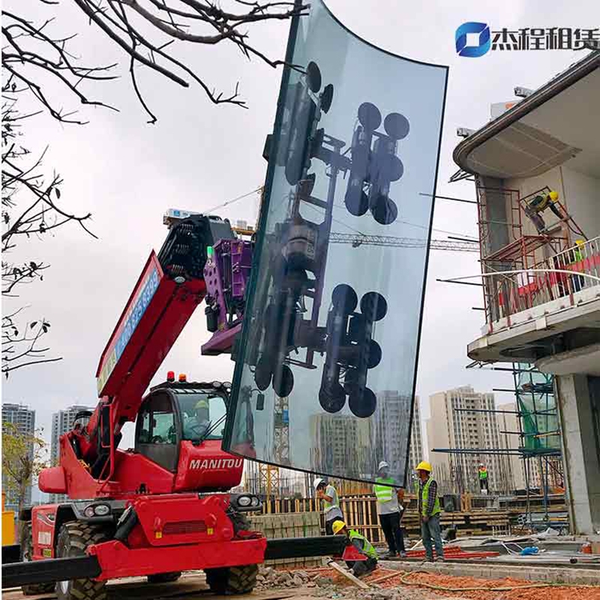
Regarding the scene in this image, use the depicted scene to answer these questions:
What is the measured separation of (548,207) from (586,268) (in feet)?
8.09

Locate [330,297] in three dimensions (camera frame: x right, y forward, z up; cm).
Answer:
(18, 443, 2)

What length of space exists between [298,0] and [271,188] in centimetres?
117

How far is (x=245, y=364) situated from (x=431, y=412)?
5715 cm

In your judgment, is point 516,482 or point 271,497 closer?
point 271,497

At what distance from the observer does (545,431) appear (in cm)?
2542

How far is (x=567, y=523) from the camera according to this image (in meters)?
20.7

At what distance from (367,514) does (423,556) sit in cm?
710

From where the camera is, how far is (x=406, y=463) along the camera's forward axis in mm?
4527

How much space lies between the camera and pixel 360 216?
4.61 metres

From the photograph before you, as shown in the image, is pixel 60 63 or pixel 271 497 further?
pixel 271 497

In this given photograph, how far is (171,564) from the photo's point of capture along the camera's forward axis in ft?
26.0

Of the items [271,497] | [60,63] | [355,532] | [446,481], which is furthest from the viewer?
[446,481]

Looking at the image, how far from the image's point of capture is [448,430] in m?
60.0

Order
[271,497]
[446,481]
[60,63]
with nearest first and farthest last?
1. [60,63]
2. [271,497]
3. [446,481]

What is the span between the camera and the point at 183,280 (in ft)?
29.1

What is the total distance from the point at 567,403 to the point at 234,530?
1294 centimetres

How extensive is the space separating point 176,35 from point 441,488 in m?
40.8

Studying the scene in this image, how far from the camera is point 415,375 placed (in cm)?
456

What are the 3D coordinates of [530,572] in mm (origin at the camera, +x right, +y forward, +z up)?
(2649, 8656, -3131)

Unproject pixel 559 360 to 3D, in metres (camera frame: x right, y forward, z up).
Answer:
(6.29, 18.23, -1.46)

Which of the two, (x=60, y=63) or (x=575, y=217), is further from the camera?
(x=575, y=217)

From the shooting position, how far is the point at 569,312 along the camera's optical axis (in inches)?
642
